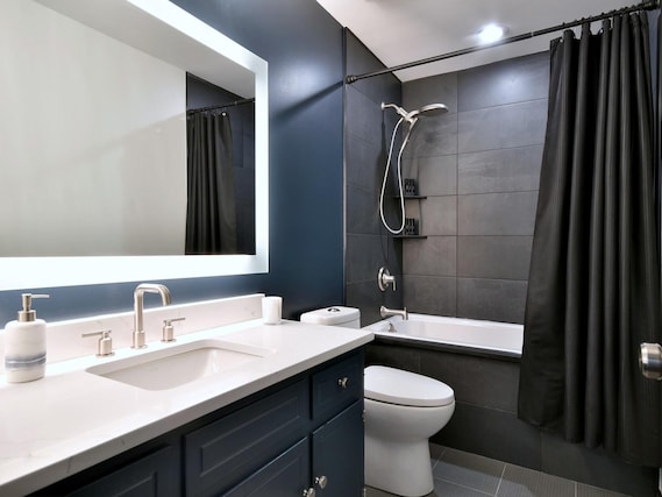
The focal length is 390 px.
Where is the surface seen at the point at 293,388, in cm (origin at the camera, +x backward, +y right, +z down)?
(-107, -10, 38)

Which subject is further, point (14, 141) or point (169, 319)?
point (169, 319)

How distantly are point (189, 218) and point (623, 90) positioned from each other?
207 cm

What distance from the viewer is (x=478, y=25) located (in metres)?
2.38

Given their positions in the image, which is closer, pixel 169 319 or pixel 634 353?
pixel 169 319

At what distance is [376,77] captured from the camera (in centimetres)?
284

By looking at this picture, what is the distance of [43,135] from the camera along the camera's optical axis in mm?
1092

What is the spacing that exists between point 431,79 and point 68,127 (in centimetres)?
271

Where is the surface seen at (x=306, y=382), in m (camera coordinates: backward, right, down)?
(-1.12, -0.07, 0.38)

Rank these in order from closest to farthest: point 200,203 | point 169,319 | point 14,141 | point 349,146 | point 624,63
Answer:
point 14,141 → point 169,319 → point 200,203 → point 624,63 → point 349,146

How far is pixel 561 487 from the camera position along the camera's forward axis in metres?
1.87

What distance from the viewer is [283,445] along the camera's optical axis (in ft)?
3.37

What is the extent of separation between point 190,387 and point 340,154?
1.79 m

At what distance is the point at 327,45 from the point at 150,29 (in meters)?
1.19

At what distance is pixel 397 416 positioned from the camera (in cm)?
175

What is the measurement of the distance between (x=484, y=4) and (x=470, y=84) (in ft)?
2.73

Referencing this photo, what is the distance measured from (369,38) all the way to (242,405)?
2443 mm

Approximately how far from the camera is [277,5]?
6.13ft

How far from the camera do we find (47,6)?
1.10 metres

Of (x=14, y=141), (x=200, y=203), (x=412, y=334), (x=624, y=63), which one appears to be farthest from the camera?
(x=412, y=334)

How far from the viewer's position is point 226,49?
1.60 meters

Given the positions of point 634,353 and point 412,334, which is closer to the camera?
point 634,353

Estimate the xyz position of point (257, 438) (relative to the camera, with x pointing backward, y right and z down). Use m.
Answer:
(-0.95, -0.18, 0.46)
